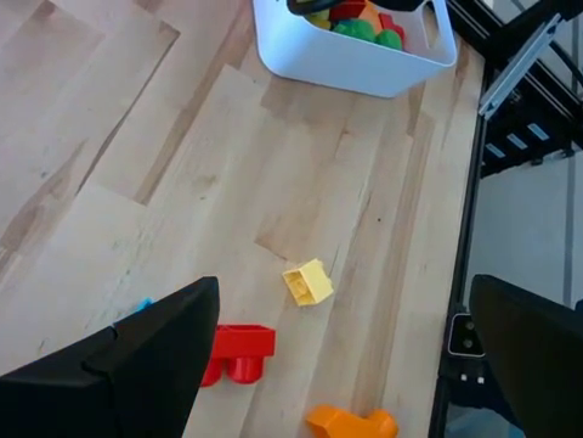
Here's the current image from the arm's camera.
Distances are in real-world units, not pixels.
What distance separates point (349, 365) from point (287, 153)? about 19.9 centimeters
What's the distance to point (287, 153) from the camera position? about 36.9 centimeters
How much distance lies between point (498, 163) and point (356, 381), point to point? about 57.9 centimeters
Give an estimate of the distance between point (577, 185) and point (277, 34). about 260.5 centimeters
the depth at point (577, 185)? about 227.3 centimeters
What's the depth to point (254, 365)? about 28.1 centimeters
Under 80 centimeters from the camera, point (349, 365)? yes
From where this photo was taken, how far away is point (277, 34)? about 33.9 centimeters
